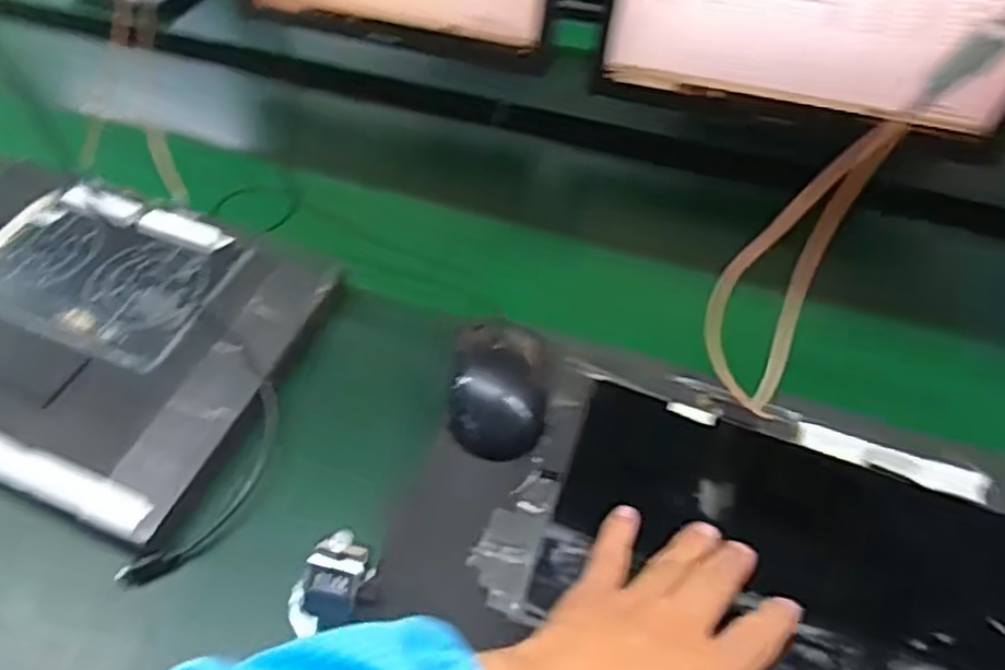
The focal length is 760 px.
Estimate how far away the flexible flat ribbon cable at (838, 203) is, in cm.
50.8
